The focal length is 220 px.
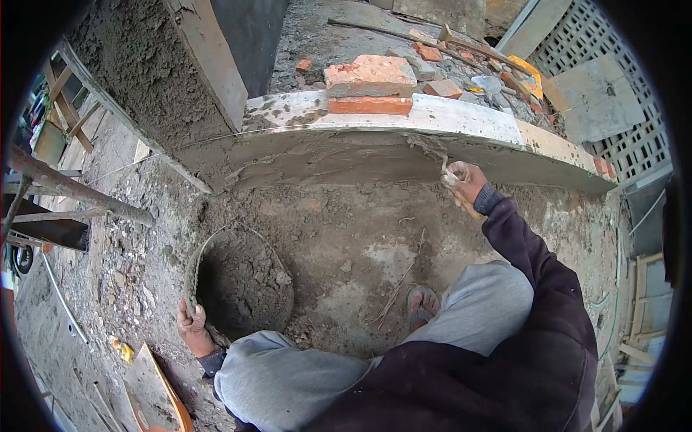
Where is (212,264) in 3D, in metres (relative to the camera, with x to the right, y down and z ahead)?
(-0.313, 0.079, 0.472)

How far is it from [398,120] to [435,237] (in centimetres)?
40.6

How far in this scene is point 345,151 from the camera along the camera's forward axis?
1.570 feet

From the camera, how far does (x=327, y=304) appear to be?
1.901 feet

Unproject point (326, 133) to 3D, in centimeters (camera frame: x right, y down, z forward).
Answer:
(-2.7, -19.0, 39.6)

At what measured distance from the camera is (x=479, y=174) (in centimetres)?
34.7

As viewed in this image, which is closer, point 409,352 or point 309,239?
point 409,352

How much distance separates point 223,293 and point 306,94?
50.4 cm

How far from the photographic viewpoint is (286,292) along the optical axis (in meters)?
0.492

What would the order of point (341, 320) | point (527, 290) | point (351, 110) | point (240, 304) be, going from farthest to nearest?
point (341, 320) → point (240, 304) → point (351, 110) → point (527, 290)

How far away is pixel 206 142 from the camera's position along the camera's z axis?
1.140ft

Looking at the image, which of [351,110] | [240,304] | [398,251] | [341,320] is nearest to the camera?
[351,110]

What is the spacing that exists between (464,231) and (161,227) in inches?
40.39

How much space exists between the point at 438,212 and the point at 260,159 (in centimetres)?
54.6

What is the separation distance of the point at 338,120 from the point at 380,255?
391 mm

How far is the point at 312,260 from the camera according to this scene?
604mm

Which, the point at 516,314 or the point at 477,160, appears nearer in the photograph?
the point at 516,314

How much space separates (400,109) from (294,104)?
0.206 metres

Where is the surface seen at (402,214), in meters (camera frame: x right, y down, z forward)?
(0.184, -0.054, 0.650)

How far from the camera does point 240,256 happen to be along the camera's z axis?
0.499 m

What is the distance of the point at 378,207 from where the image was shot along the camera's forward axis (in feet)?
2.120

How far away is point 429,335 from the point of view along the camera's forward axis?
0.337 metres

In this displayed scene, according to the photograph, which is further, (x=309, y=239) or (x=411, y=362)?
(x=309, y=239)
